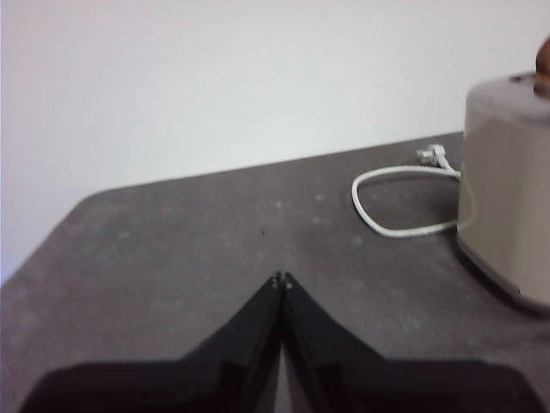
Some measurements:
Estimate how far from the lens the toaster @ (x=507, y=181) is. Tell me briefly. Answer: The toaster @ (x=507, y=181) lies at roughly 31.3 centimetres from the camera.
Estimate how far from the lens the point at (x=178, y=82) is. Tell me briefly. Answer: The point at (x=178, y=82) lies at roughly 70.0 centimetres from the camera.
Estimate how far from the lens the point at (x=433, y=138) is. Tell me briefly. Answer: The point at (x=433, y=138) lies at roughly 78.4 centimetres from the camera.
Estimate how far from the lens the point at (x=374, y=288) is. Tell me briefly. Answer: The point at (x=374, y=288) lies at roughly 40.1 centimetres from the camera.
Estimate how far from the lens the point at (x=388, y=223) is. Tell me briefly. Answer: The point at (x=388, y=223) lies at roughly 51.4 centimetres from the camera.
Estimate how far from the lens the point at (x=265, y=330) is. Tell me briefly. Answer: The point at (x=265, y=330) lies at roughly 9.2 centimetres from the camera.
